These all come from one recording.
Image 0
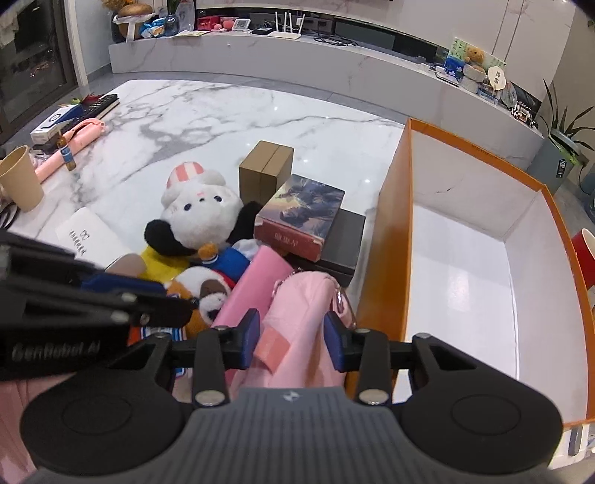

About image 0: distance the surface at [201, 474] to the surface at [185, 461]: 0.4 centimetres
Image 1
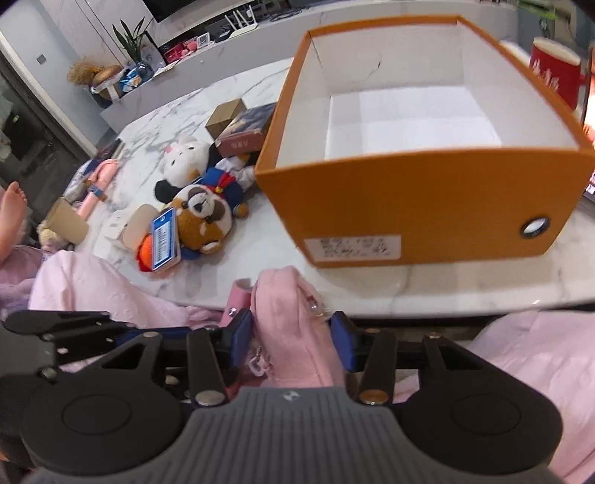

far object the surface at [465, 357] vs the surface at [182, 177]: the surface at [182, 177]
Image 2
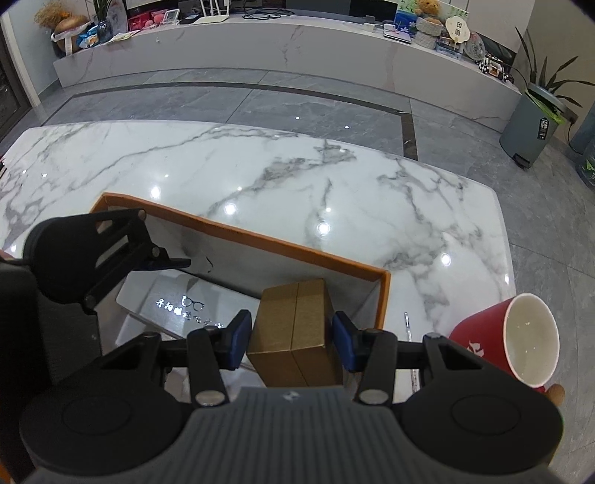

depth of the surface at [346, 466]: 3.8 centimetres
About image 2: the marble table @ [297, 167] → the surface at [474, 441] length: 37.2 centimetres
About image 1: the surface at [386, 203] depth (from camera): 15.1 centimetres
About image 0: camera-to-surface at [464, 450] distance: 3.8 centimetres
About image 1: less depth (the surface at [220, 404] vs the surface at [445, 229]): the surface at [220, 404]
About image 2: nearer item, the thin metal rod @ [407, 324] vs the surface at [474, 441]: the surface at [474, 441]
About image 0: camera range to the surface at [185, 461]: 3.7 centimetres
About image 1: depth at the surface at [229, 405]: 5.4 centimetres
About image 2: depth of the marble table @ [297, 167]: 37.1 centimetres
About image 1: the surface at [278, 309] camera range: 14.5 centimetres
